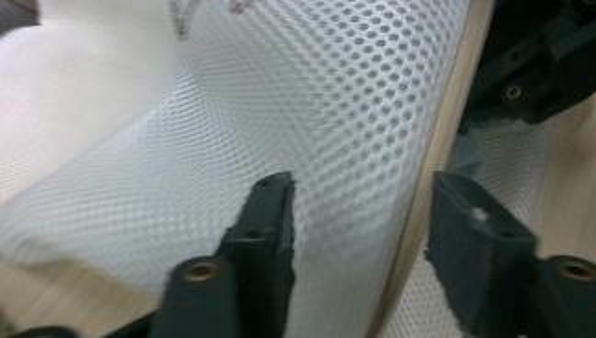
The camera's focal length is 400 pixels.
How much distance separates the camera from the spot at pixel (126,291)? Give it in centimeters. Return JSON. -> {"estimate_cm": 23.4}
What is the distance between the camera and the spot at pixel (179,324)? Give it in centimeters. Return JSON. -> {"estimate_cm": 5.7}
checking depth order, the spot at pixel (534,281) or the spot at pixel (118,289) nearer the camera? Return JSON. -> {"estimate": "spot at pixel (534,281)"}
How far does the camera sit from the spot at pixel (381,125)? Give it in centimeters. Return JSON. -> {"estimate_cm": 10.8}
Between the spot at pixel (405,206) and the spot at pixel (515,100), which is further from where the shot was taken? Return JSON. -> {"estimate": "spot at pixel (515,100)"}
